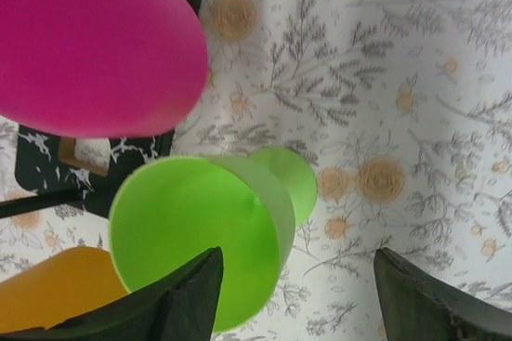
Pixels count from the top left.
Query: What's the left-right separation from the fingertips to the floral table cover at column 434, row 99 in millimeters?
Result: Right: 106 millimeters
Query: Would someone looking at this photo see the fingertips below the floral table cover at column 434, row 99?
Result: Yes
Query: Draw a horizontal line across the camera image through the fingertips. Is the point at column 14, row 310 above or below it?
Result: Below
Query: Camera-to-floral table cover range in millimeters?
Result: Approx. 286 millimeters
